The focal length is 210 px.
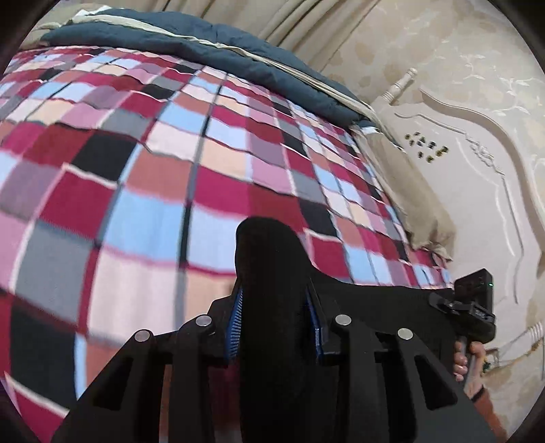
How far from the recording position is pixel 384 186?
55.7cm

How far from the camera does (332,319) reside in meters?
0.079

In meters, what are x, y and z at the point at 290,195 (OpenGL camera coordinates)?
(0.024, 0.043, -0.275)

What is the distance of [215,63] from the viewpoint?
0.422 meters

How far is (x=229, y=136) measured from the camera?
277 millimetres

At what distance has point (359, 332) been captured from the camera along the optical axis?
67mm

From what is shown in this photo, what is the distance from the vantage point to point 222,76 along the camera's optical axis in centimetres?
42.0

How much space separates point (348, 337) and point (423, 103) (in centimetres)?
134.2

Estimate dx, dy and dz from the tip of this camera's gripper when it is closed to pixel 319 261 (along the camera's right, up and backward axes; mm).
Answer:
(53, -3, -102)

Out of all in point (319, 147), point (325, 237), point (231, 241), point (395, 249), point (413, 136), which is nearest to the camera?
point (231, 241)

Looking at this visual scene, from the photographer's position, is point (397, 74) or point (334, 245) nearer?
point (334, 245)

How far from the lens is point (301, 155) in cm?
37.0

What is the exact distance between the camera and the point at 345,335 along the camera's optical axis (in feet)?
0.227

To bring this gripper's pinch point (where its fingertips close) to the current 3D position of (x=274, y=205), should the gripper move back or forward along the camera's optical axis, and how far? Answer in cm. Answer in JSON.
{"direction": "forward", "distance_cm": 11.5}

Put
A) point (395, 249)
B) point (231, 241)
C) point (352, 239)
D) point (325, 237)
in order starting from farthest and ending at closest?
point (395, 249) → point (352, 239) → point (325, 237) → point (231, 241)

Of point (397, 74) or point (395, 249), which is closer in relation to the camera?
point (395, 249)

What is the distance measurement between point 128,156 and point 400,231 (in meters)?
0.567

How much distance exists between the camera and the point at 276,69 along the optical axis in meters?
0.514

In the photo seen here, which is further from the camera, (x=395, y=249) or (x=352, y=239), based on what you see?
(x=395, y=249)

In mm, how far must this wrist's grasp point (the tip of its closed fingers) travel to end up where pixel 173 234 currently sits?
87

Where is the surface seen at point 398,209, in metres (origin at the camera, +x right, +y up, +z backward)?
(0.347, 0.052, -0.502)

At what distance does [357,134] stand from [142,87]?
2.404 ft

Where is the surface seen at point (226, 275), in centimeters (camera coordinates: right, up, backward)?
(-3.8, -3.8, -16.2)

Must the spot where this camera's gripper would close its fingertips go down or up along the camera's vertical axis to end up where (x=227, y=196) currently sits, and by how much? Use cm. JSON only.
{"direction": "up", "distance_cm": 6.7}

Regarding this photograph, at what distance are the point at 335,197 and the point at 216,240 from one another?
0.819 feet

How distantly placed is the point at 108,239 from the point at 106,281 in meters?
0.032

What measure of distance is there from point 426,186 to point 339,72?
1099 mm
